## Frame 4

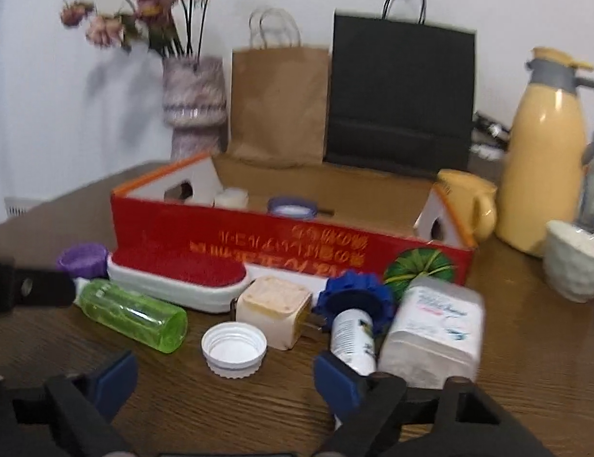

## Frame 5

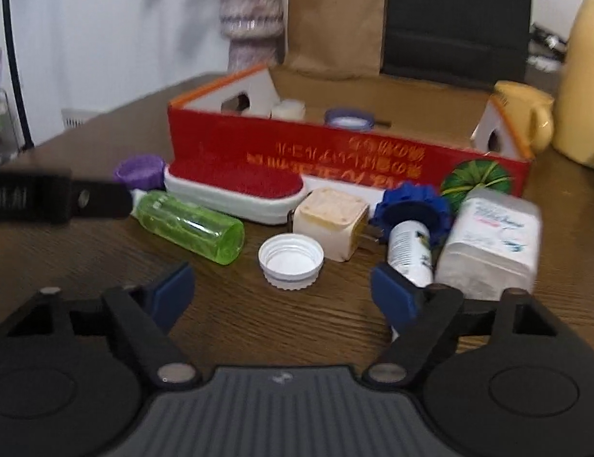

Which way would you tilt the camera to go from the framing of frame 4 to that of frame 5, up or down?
down
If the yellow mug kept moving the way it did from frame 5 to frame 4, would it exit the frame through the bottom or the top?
the bottom
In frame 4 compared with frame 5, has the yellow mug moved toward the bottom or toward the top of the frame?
toward the bottom
